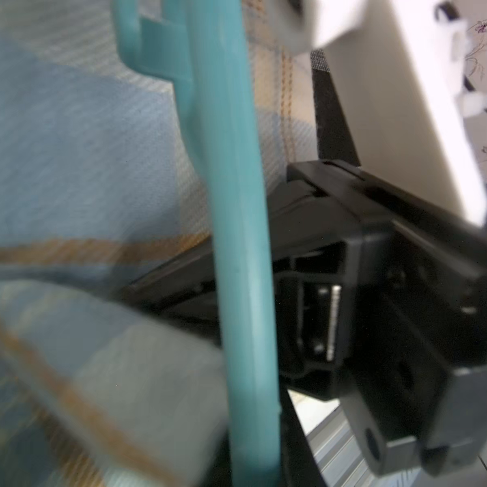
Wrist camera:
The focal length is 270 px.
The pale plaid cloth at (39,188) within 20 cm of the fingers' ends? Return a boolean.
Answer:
true
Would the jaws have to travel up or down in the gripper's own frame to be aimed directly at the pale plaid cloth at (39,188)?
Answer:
up
